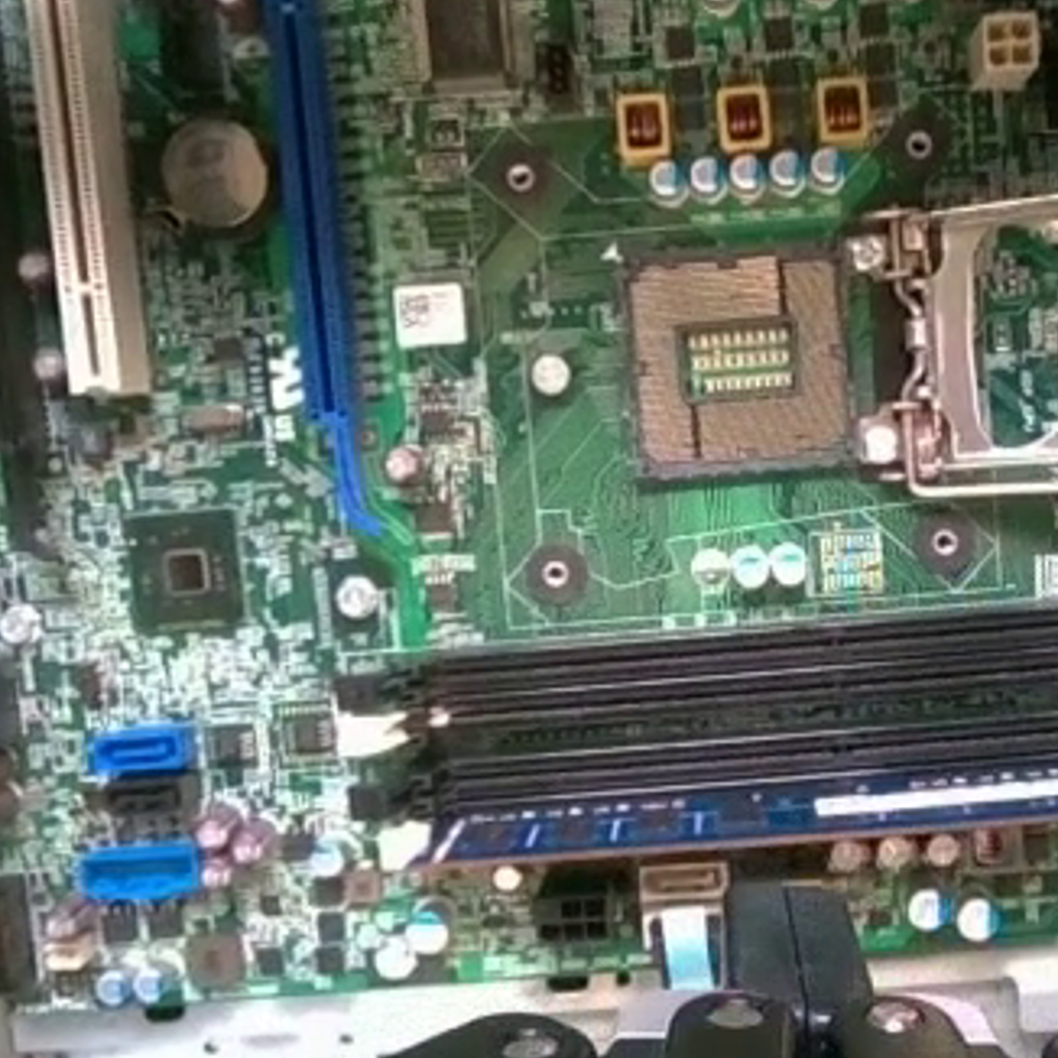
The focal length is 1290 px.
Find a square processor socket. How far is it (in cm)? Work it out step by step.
Pixel: (731, 335)
Opposite edges: (731, 257), (749, 470)
Size in pixels = √((749 - 731)² + (470 - 257)²) = 214 px
True size ≈ 4.0 cm
Distance = focal length × true size / size in pixels = 1290 × 4.0 / 214 = 24.1 cm
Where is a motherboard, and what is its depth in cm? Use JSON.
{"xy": [426, 180], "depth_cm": 24.2}
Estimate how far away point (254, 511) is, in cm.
24.9
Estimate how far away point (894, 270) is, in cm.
23.9
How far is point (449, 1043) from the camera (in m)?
0.112
